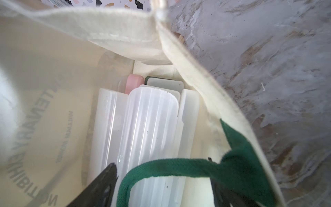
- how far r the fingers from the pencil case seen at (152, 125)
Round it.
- I'd put it at 2 inches.
